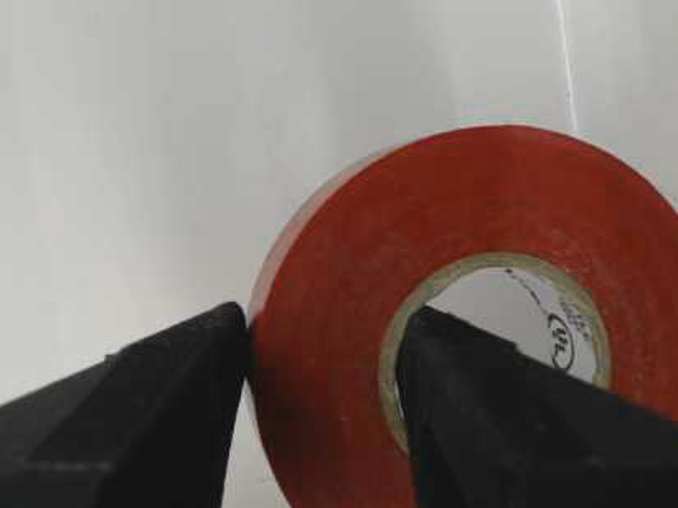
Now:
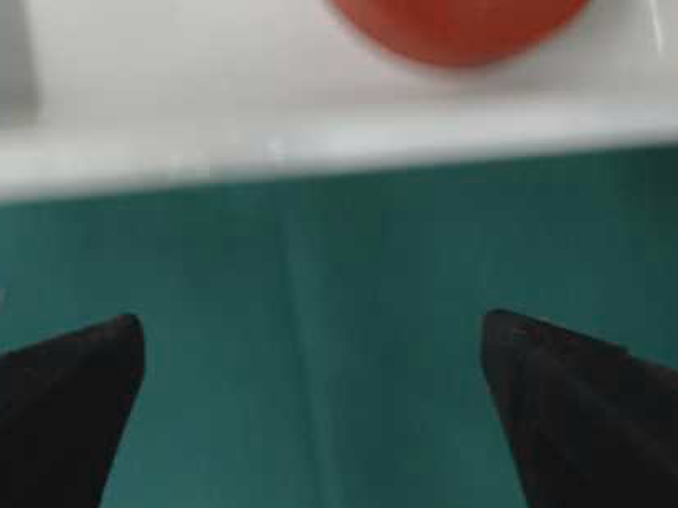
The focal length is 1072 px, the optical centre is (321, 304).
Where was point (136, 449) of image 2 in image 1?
out of view
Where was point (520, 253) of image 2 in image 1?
out of view
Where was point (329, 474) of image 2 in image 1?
out of view
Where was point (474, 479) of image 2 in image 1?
out of view
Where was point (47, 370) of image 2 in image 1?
on the gripper
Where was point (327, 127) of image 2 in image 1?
out of view
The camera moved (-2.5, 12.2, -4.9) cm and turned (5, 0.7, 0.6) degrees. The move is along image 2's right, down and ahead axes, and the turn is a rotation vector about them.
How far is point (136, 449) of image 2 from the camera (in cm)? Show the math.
Same point in image 1: out of view, so can't triangulate
Depth by eye: about 23.7 cm
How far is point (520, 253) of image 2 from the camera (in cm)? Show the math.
Same point in image 1: out of view, so can't triangulate
Depth by eye: about 26.8 cm
